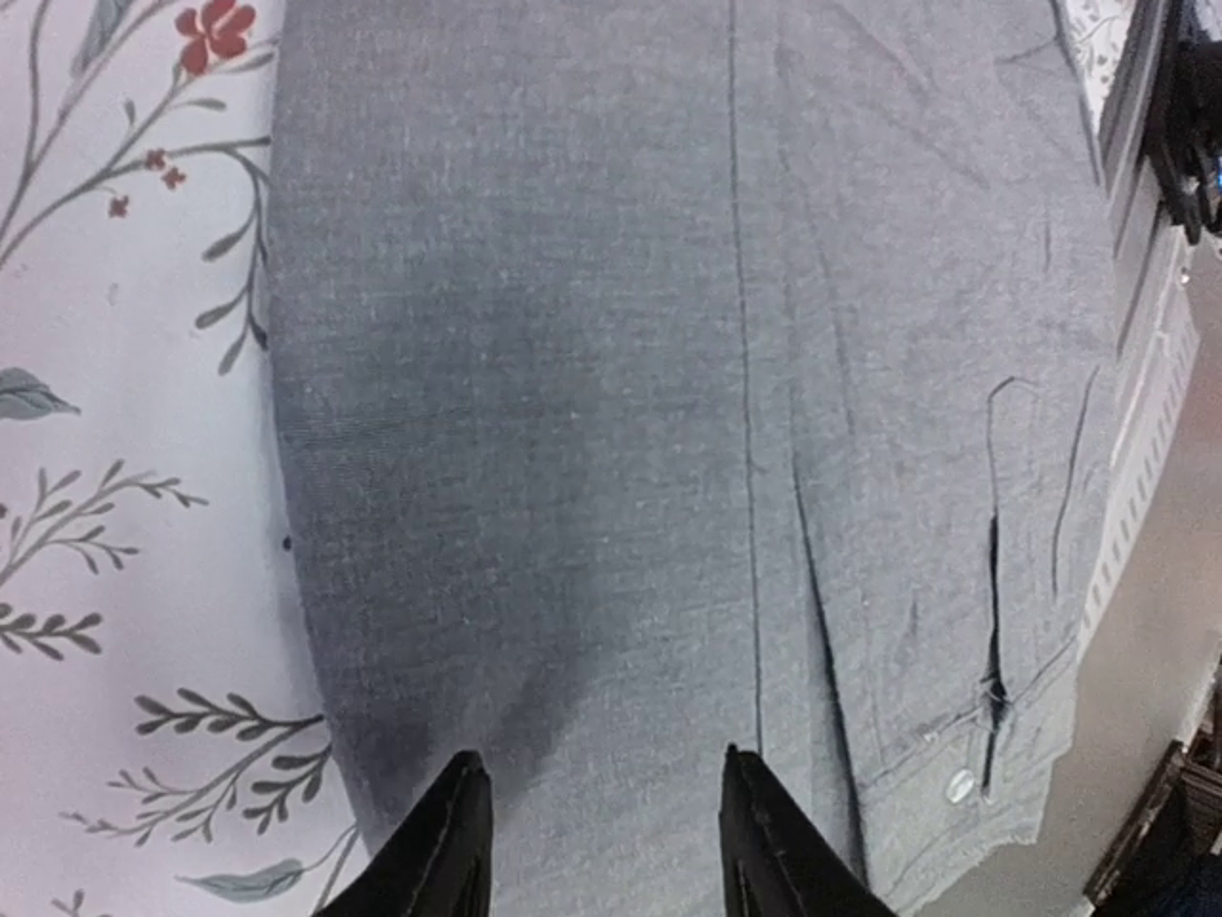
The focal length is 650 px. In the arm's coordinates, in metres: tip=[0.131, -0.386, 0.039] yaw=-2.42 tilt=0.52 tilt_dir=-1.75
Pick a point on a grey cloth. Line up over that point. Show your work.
Grey cloth: pixel (694, 339)
Going straight down, the gripper lands at: (547, 700)
Error right in the picture: about 0.031 m
Error up in the picture: about 0.069 m
Picture right, in the arm's axes = (cos(yaw), sin(yaw)) = (cos(-2.42), sin(-2.42)) = (-0.751, -0.661)
Picture up, in the arm's axes = (-sin(yaw), cos(yaw)) = (0.661, -0.751)
Move = error right * picture right + error up * picture up = 0.031 * (-0.751, -0.661) + 0.069 * (0.661, -0.751) = (0.022, -0.072) m
New position = tip + move = (0.131, -0.386) + (0.022, -0.072) = (0.153, -0.458) m
Length of the move = sqrt(0.022^2 + (-0.072)^2) = 0.075 m
Lined up before the move (within 0.02 m)? 0.075 >= 0.02, so no
